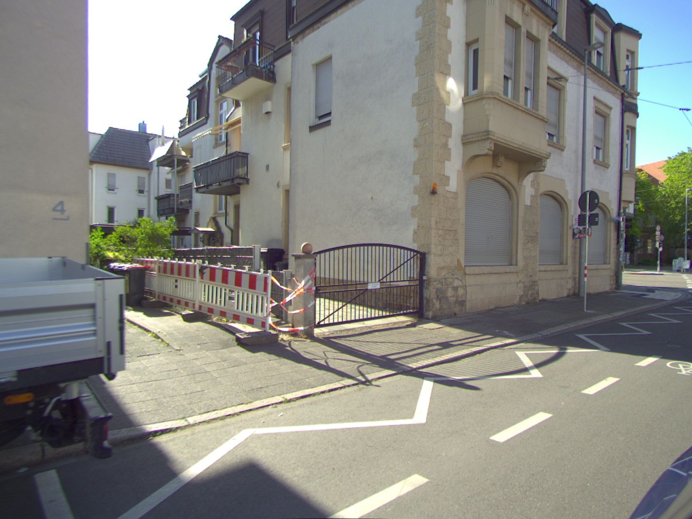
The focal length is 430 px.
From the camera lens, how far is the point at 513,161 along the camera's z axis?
39.8ft

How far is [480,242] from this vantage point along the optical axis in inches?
452

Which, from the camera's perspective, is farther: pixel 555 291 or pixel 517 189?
pixel 555 291

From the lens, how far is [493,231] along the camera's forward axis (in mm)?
11970

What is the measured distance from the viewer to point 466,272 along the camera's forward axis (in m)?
10.8

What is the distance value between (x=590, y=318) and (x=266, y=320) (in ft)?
25.6

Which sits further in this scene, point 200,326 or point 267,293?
point 267,293

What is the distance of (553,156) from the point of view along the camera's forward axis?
12117 millimetres

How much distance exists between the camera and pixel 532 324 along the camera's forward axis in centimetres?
933

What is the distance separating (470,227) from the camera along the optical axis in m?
11.2

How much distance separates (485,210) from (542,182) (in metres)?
3.38

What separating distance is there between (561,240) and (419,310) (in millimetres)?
8342

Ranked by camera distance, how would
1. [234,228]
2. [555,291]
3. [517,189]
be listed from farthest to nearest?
1. [234,228]
2. [555,291]
3. [517,189]

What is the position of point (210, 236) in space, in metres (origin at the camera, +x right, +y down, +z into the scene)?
(-7.36, -1.21, 23.04)

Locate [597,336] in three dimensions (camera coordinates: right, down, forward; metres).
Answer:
(4.74, 1.39, 8.24)

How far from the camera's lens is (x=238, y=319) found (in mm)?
7748

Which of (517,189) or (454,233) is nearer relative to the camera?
(454,233)

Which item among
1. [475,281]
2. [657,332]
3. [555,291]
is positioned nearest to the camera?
[657,332]

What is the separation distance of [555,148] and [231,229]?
14446mm

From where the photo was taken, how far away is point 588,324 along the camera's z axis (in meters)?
9.67

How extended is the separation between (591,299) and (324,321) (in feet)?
32.9

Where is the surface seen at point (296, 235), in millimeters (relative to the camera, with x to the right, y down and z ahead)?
(-1644, -744, 13938)

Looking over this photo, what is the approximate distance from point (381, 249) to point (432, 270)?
1.66 meters
